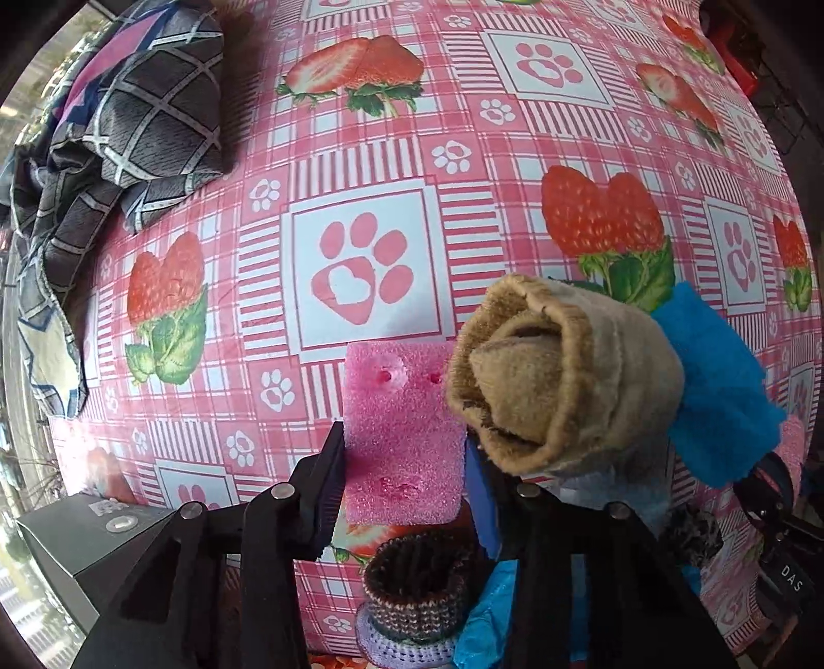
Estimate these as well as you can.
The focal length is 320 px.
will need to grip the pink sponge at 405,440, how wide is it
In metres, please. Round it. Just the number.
0.04
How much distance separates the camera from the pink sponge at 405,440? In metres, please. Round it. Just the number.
0.10
